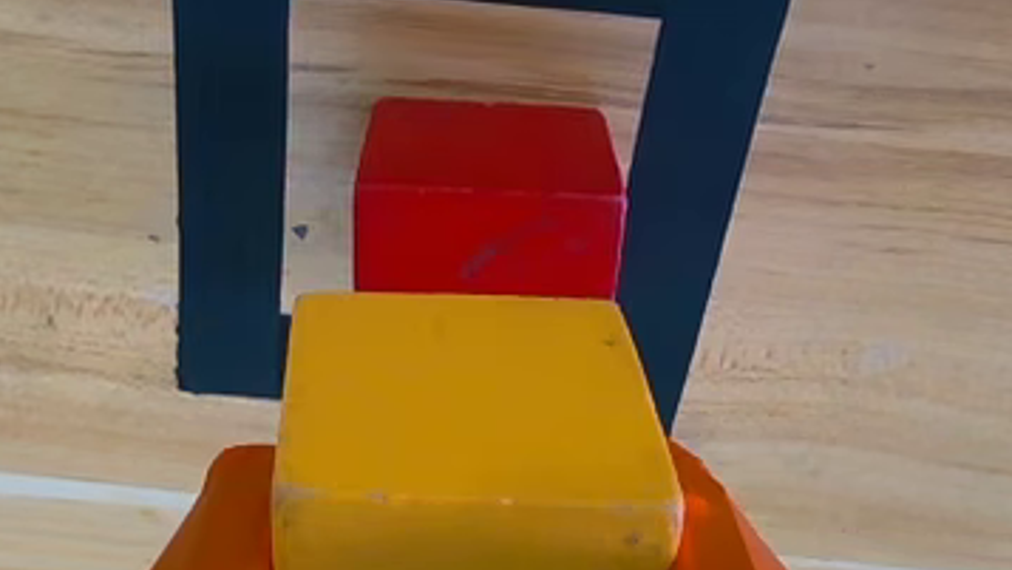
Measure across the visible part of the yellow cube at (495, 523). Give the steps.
True size ≈ 4.4 cm
Edges: (273, 523), (681, 523)
Size in the image = 681 − 273 = 408 px
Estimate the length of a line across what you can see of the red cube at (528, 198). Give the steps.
True size ≈ 3.9 cm
Edges: (355, 193), (624, 202)
Size in the image = √((624 − 355)² + (202 − 193)²) = 269 px
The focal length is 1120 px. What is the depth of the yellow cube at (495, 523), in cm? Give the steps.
Depth = focal length × true size ÷ size in the image = 1120 × 4.4 ÷ 408 = 12.1 cm
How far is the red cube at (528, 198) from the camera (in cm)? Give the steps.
Depth = focal length × true size ÷ size in the image = 1120 × 3.9 ÷ 269 = 16.2 cm
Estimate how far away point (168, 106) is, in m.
0.197
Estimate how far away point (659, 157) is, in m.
0.197
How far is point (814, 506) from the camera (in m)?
0.236
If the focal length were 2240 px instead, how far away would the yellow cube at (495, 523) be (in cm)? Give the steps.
Depth = focal length × true size ÷ size in the image = 2240 × 4.4 ÷ 408 = 24.2 cm
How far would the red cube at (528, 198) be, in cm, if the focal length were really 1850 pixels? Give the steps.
Depth = focal length × true size ÷ size in the image = 1850 × 3.9 ÷ 269 = 26.8 cm
